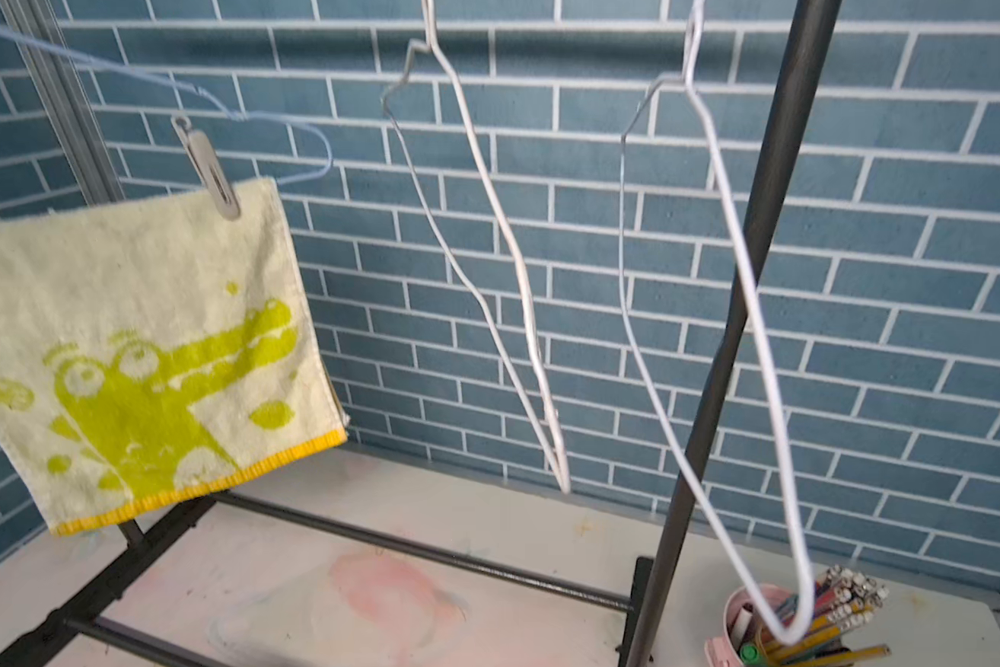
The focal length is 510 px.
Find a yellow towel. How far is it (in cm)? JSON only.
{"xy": [121, 335], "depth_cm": 40.7}
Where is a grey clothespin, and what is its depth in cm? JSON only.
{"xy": [197, 145], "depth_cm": 39.7}
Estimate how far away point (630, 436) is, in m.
0.659
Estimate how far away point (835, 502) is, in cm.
61.1
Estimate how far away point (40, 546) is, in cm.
63.3
